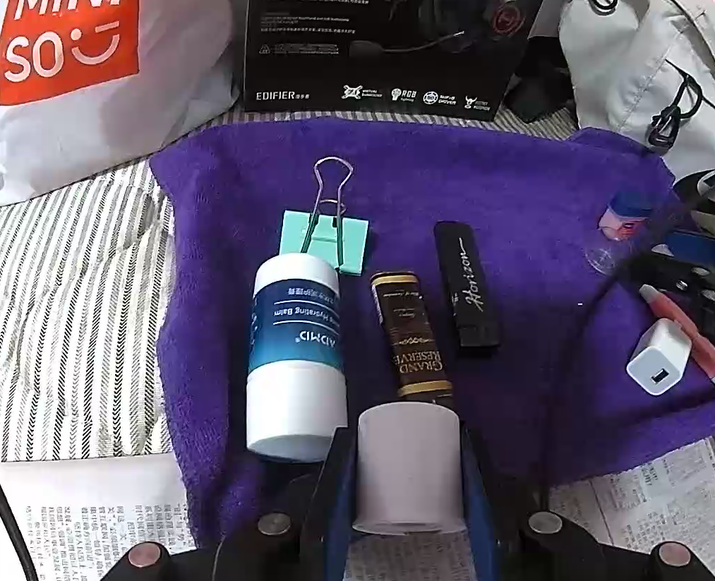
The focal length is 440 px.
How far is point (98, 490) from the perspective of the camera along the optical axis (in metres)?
0.137

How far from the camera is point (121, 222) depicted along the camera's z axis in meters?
0.227

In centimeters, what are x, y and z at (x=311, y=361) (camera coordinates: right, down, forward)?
(-1.6, 2.4, 14.5)

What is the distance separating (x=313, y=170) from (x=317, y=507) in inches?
7.76

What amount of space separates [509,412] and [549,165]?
0.185 m

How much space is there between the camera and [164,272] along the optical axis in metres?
0.208

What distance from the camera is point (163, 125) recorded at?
0.249 m

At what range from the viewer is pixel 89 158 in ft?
0.747

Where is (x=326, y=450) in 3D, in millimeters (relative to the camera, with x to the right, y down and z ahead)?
(-11, 52, 136)

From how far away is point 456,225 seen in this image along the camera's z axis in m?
0.230

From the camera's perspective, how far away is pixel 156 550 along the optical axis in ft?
0.216

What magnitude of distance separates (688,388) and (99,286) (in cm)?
33.4

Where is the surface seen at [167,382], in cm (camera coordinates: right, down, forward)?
(-6.6, 3.0, 13.7)

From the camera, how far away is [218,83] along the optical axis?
0.275 m

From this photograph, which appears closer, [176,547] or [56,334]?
[176,547]

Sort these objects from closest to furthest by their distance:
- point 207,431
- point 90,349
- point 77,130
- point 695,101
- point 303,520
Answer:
point 303,520, point 207,431, point 90,349, point 77,130, point 695,101

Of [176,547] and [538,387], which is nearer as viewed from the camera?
[176,547]

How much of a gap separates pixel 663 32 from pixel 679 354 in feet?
0.800

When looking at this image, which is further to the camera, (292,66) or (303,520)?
(292,66)

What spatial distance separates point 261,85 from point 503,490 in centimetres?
30.0

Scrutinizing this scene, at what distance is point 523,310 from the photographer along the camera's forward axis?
213 millimetres

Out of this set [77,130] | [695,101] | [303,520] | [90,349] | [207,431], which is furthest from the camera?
[695,101]

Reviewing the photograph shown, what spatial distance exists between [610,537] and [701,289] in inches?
4.75
